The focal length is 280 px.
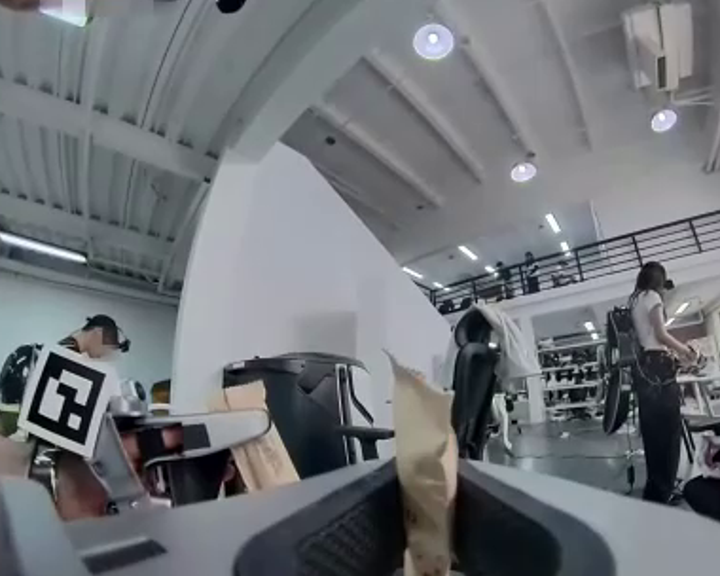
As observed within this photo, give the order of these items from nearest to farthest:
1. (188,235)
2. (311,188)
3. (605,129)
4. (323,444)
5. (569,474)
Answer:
(323,444), (569,474), (188,235), (311,188), (605,129)

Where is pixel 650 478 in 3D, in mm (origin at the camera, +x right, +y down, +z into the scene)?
(1684, 1133, 906)

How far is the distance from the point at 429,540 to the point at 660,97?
6389mm

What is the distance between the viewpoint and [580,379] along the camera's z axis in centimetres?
404.5

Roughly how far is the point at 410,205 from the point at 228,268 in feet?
20.776

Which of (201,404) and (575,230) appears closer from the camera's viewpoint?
(201,404)

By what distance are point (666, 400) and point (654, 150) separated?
5741 mm

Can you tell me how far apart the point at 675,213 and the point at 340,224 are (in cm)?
590.6

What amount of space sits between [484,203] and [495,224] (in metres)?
0.607

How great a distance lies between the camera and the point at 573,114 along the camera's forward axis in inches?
163.30

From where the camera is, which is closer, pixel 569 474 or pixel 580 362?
pixel 569 474

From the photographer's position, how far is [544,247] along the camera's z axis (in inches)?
234.44

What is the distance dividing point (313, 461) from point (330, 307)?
6.643ft

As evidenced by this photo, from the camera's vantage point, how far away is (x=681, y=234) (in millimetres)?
2996

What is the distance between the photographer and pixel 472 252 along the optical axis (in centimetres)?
726.9

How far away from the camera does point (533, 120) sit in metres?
4.599

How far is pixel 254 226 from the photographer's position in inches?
108.35

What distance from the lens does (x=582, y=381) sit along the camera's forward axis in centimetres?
399.5

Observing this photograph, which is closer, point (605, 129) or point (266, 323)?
point (266, 323)

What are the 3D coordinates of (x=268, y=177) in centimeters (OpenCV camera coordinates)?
(-101.3, -119.2, 308.7)

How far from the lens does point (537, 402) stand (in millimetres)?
4375

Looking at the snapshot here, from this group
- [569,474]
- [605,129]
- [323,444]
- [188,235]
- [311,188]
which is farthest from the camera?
[605,129]

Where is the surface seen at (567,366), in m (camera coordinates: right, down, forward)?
(3.825, 1.432, 4.266)
